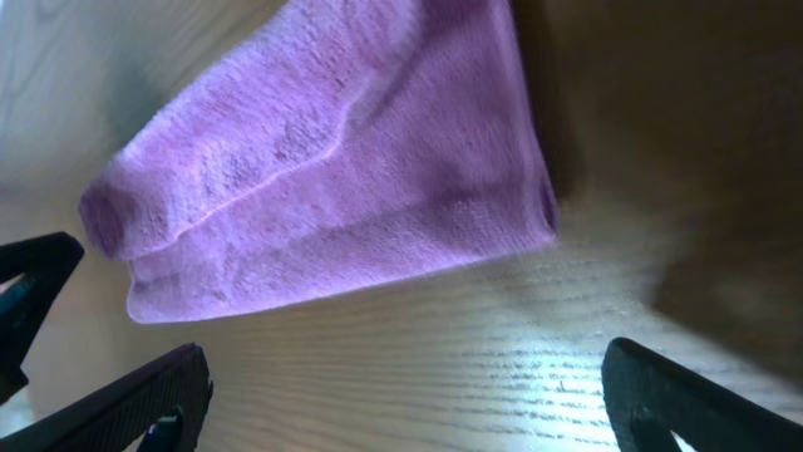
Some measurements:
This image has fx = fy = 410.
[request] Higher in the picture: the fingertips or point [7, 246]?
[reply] Point [7, 246].
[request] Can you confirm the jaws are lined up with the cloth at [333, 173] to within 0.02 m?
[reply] No.
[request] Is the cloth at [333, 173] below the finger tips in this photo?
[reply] No.
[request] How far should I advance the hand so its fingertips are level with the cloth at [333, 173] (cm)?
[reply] 8.3 cm.
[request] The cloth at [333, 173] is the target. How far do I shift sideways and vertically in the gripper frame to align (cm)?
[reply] Left 2.6 cm; up 2.2 cm.
